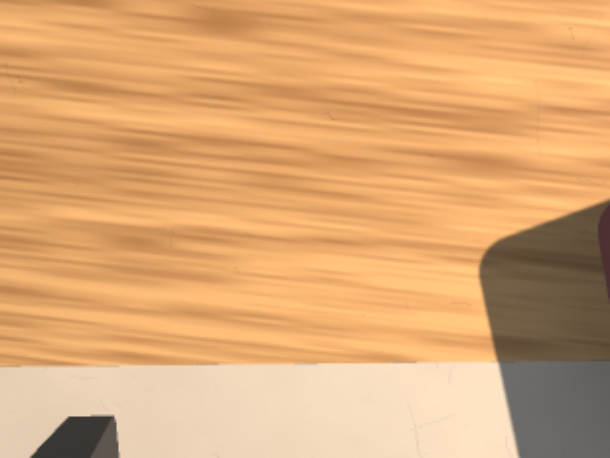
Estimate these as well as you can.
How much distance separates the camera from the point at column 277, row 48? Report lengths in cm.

30.8 centimeters

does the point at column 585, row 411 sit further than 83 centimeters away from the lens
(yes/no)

no

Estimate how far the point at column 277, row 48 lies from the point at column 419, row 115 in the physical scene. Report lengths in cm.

5.7 centimeters

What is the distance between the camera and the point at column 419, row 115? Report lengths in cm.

31.2 centimeters

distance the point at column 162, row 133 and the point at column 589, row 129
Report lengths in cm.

15.5 centimeters

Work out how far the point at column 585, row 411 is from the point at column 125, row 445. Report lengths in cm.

18.7 centimeters

